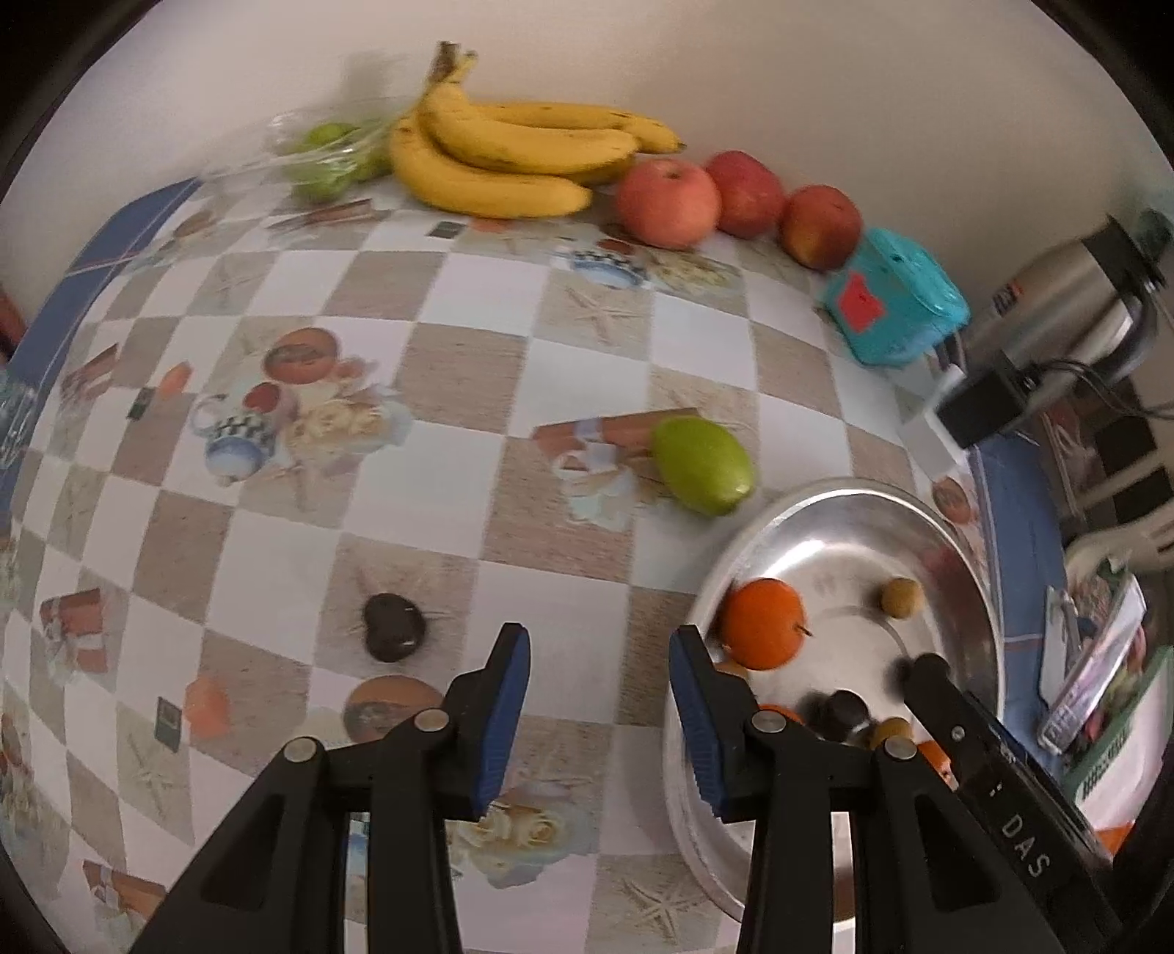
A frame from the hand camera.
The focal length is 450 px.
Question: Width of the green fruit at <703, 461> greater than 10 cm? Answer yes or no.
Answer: no

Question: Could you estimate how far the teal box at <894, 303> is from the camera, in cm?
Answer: 22.6 cm

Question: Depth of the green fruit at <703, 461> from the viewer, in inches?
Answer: 7.3 in

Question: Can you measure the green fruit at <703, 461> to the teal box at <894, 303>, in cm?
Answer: 19.8 cm

